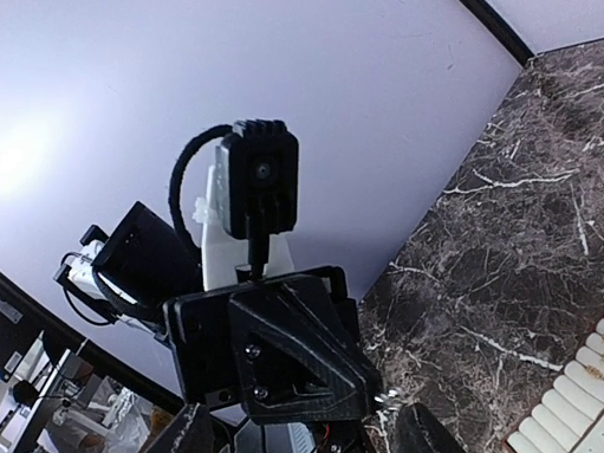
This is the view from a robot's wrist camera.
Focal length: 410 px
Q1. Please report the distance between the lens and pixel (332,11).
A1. 665 millimeters.

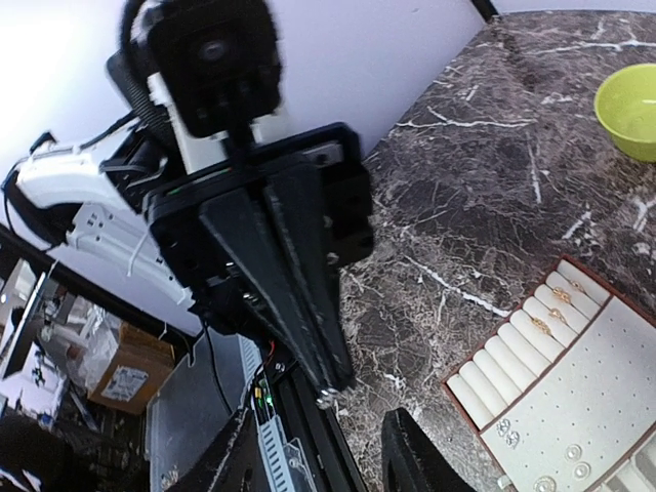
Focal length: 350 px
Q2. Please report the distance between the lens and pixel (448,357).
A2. 307 millimeters.

